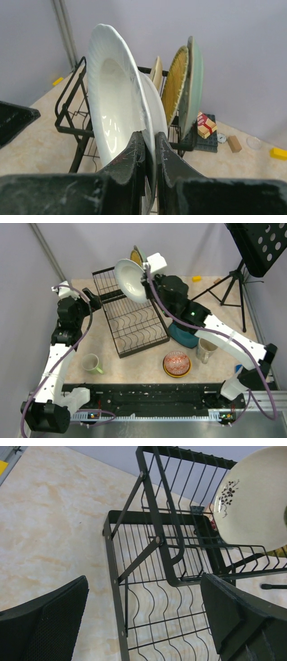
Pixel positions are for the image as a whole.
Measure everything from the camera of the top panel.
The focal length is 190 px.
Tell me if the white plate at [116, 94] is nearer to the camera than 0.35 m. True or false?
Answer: True.
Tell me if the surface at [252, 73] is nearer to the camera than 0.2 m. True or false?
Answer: False.
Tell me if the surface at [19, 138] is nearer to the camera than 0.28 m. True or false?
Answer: False.
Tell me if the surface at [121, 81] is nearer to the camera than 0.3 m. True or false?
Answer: True.
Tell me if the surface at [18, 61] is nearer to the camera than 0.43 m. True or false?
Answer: False.
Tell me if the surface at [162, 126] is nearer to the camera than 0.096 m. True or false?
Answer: False.
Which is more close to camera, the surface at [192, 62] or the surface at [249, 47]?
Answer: The surface at [192, 62].
